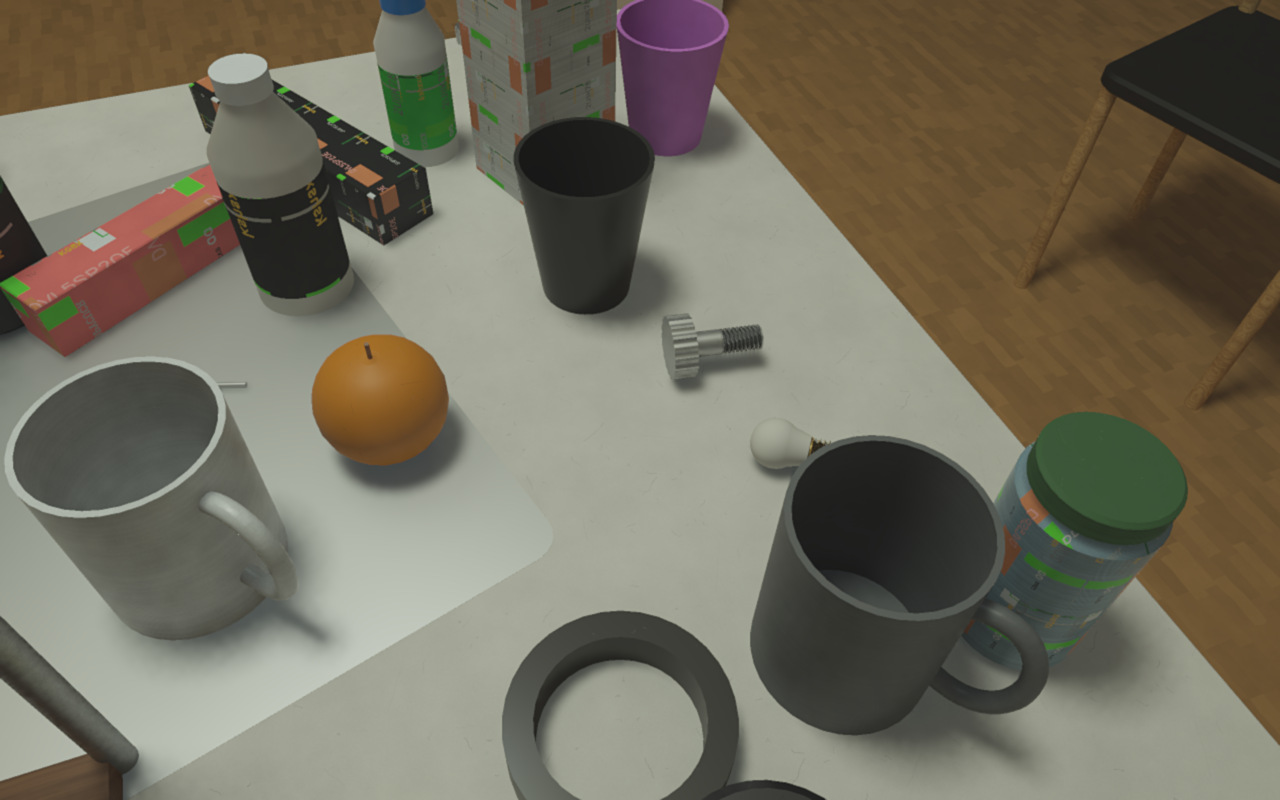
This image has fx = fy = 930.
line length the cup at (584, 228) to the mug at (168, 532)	0.27 m
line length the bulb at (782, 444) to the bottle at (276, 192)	0.31 m
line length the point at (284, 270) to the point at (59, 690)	0.28 m
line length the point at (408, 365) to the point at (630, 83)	0.31 m
